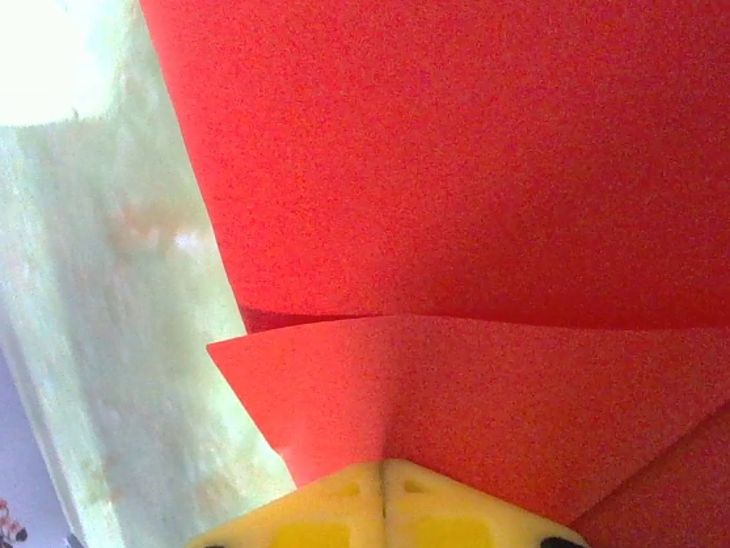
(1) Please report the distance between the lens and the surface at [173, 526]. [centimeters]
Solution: Approximately 22.1 centimeters
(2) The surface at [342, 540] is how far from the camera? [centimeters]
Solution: Approximately 6.8 centimeters
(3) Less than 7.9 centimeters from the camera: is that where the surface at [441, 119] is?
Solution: Yes
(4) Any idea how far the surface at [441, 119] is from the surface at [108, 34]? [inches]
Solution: Approximately 4.3 inches
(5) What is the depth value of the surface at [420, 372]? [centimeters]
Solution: Approximately 7.8 centimeters
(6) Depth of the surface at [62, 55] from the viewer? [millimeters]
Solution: Approximately 159 millimeters
